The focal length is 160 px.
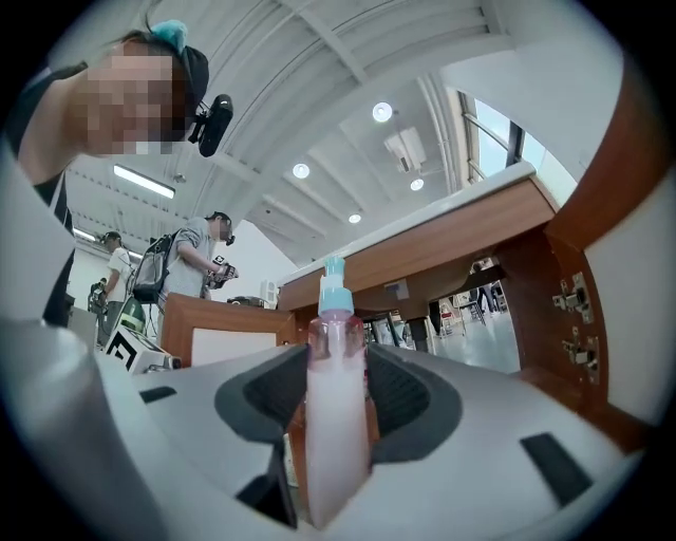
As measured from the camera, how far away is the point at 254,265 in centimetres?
361.2

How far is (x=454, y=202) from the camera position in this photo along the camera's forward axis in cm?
19.6

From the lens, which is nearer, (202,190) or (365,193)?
(202,190)

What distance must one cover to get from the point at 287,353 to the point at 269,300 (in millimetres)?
4058

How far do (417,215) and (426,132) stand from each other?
224.28 inches

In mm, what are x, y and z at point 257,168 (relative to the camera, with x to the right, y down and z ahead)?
(-1181, -1464, 1981)

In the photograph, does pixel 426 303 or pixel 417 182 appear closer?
pixel 426 303

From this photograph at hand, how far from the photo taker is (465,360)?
79.2cm

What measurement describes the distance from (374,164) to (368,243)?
5.906 metres

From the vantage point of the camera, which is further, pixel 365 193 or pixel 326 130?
pixel 365 193

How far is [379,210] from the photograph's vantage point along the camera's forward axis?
6.914 m

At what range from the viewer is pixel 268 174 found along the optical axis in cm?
193.2

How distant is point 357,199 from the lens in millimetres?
6369

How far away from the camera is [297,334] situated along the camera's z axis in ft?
1.275

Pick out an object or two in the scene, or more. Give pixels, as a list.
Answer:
- bottle [336,413]

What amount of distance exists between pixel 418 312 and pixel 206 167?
297.0cm

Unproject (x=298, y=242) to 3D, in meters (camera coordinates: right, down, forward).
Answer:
(-1.977, -1.284, 7.878)

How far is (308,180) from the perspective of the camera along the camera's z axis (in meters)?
5.255
